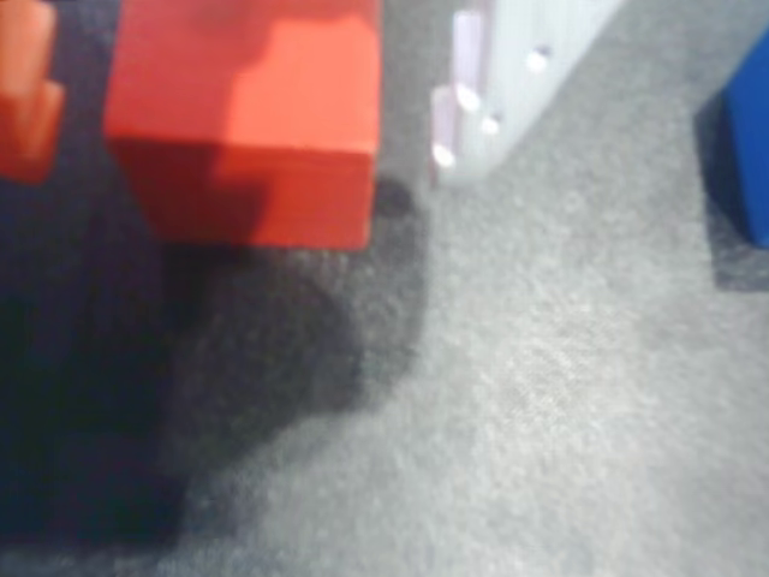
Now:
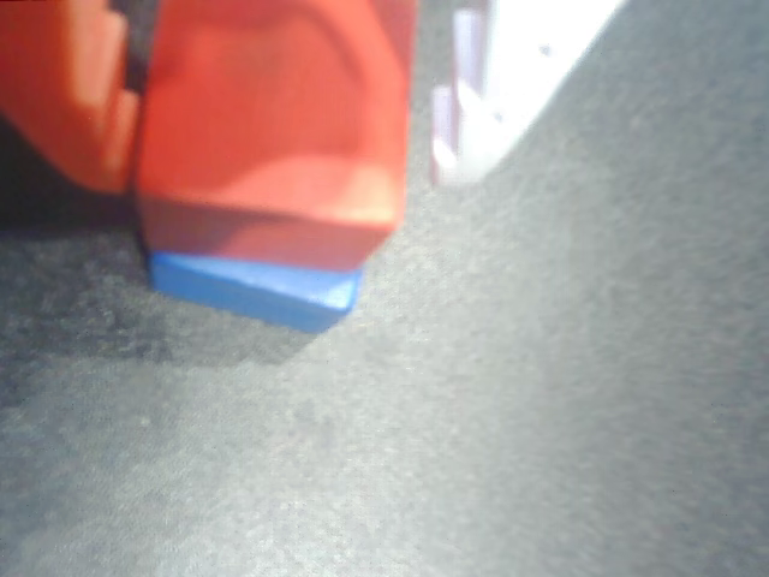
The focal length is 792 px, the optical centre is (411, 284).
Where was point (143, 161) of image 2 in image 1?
moved
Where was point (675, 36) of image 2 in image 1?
out of view
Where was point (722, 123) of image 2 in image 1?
out of view
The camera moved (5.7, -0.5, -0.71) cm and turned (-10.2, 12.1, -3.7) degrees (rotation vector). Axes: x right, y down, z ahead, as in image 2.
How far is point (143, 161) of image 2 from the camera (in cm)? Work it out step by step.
Match in image 1: it moved, so can't triangulate
Estimated depth ≈ 7.7 cm
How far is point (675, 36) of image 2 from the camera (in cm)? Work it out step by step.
Match in image 1: out of view, so can't triangulate
Estimated depth ≈ 12.3 cm
